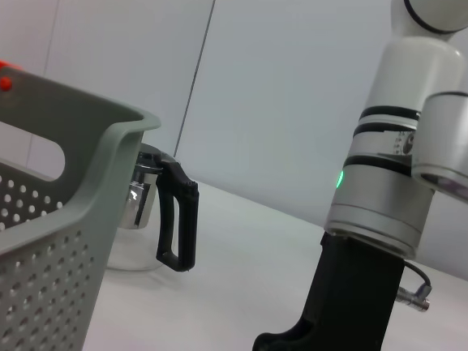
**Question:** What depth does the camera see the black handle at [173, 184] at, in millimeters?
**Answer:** The black handle at [173, 184] sits about 482 mm away.

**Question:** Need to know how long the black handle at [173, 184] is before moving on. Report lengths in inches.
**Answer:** Around 4 in, longest side.

